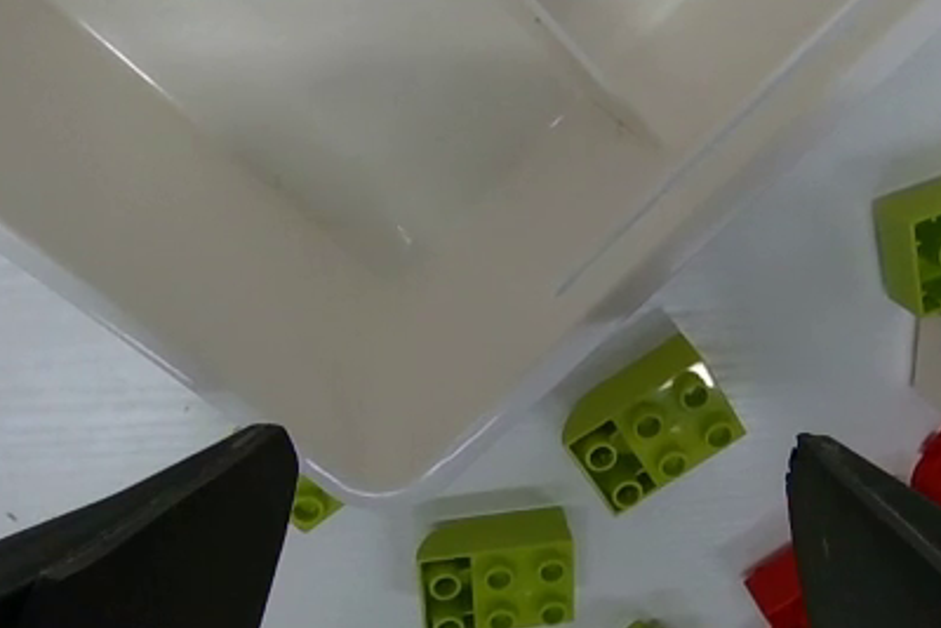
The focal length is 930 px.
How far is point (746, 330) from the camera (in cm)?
28.3
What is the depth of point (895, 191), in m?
0.28
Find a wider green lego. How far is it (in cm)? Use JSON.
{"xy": [657, 417], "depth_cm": 26.3}
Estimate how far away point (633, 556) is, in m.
0.31
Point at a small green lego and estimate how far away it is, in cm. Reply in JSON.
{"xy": [939, 229], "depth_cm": 26.4}
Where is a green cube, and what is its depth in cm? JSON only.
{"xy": [309, 516], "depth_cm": 25.5}
